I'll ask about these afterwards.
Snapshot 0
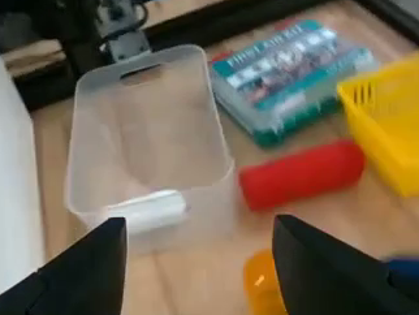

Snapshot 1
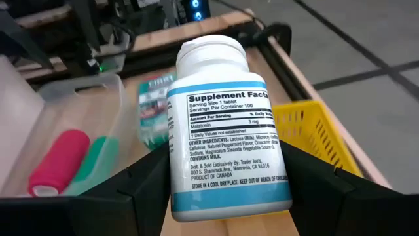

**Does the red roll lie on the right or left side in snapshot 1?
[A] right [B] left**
[B] left

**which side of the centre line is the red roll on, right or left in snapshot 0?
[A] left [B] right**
[B] right

